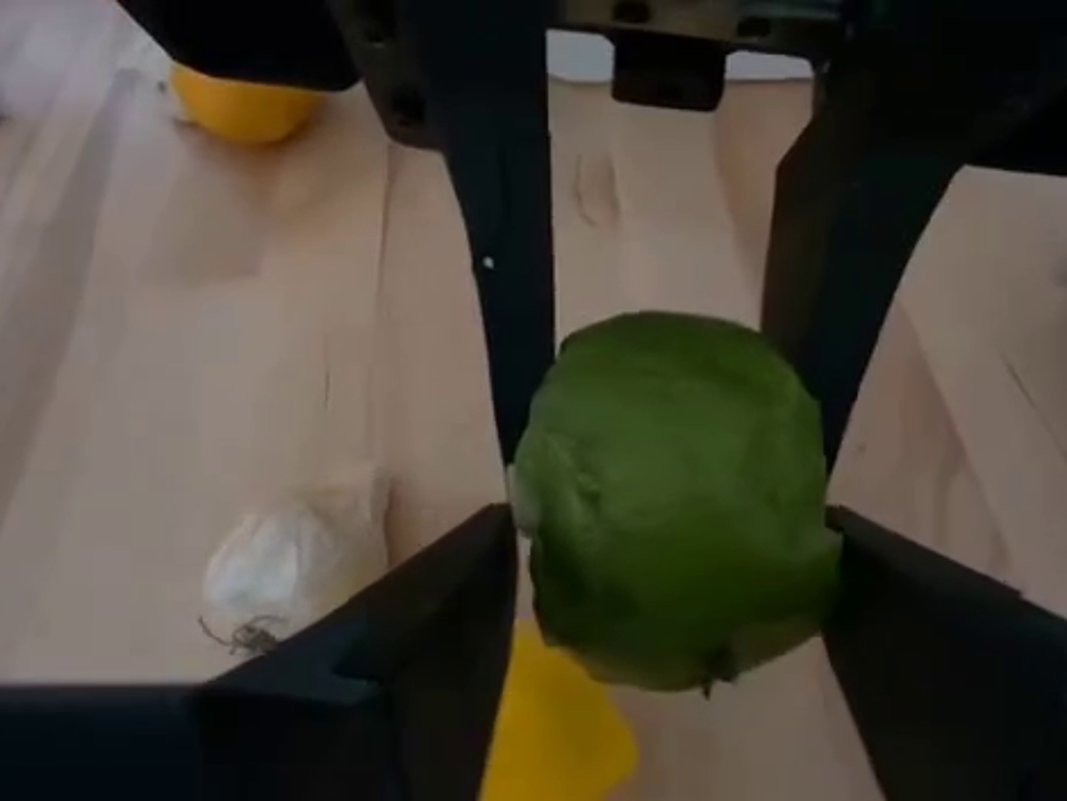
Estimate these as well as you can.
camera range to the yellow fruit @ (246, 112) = 0.291 meters
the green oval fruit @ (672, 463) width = 0.038 meters
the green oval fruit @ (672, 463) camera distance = 0.085 meters
